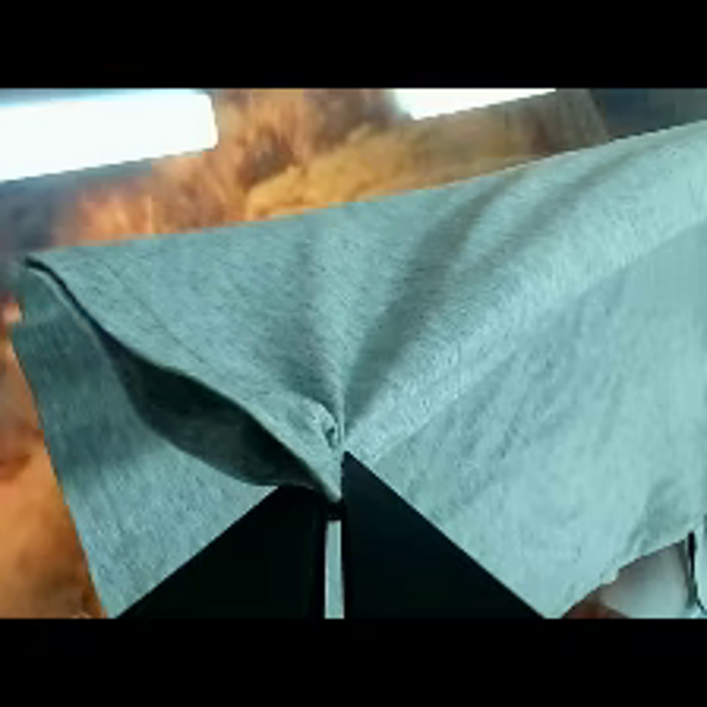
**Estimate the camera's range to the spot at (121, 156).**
Estimated at 0.277 m.

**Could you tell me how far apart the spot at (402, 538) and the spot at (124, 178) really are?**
approx 0.202 m

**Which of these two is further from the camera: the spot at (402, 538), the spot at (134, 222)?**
Probably the spot at (134, 222).

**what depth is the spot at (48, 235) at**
It's about 0.261 m away.

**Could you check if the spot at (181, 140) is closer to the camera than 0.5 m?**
Yes

